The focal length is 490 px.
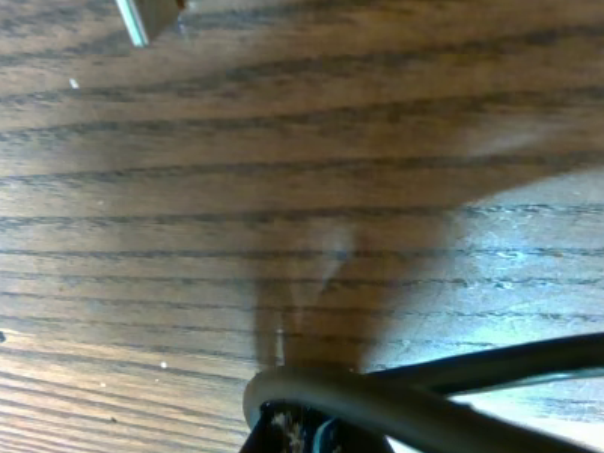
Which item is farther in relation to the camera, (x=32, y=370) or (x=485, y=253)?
(x=32, y=370)

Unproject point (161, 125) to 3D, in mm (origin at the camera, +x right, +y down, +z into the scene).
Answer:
(-19, -14, 68)

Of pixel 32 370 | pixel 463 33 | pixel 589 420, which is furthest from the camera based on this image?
pixel 32 370

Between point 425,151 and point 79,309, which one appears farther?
point 79,309

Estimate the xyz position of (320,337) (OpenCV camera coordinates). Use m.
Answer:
(0.003, 0.020, 0.086)

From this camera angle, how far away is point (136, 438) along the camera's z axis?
12.2 centimetres

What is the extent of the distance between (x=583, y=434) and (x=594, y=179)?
0.056 m

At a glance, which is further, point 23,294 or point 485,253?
point 23,294

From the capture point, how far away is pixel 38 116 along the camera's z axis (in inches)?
2.80

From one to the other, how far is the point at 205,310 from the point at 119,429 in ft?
0.180

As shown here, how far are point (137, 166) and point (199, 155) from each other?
0.40 inches

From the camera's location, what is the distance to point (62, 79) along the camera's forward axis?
67 mm

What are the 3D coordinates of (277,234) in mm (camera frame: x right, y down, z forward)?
(-4, 1, 75)

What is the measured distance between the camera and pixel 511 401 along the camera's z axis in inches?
3.38

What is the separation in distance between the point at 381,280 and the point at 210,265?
0.092ft

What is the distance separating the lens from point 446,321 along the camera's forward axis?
7.8 centimetres

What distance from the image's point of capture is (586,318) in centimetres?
7.2

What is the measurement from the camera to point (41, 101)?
69 millimetres

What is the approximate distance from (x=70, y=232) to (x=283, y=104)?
4.6cm

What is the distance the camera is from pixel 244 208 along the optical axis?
0.239ft

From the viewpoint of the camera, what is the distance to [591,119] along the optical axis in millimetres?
55

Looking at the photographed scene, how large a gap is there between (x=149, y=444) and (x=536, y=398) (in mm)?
91

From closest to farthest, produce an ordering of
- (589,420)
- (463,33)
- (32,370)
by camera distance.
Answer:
(463,33)
(589,420)
(32,370)
